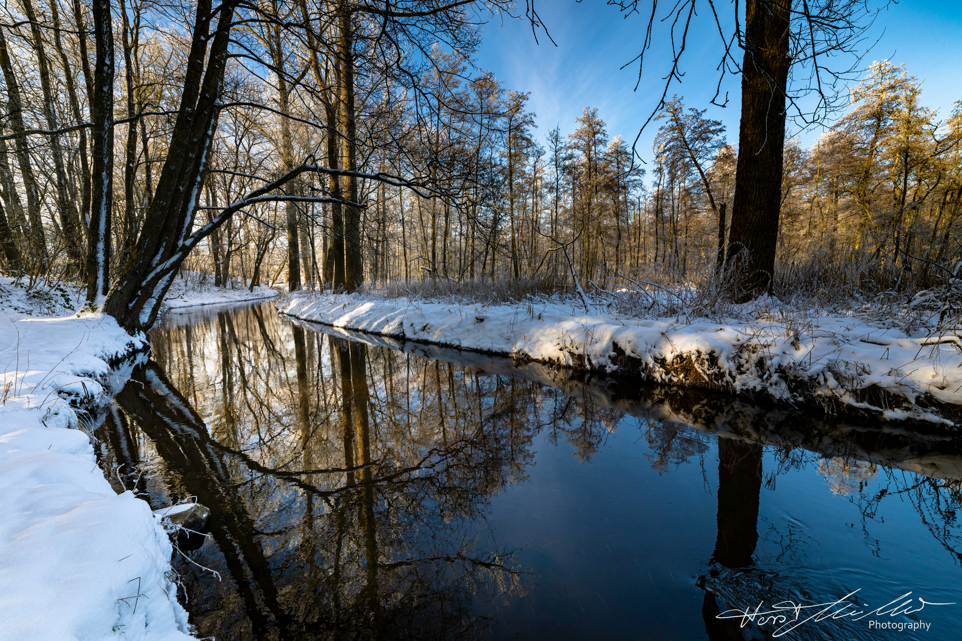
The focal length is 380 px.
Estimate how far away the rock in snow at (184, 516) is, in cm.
202.7
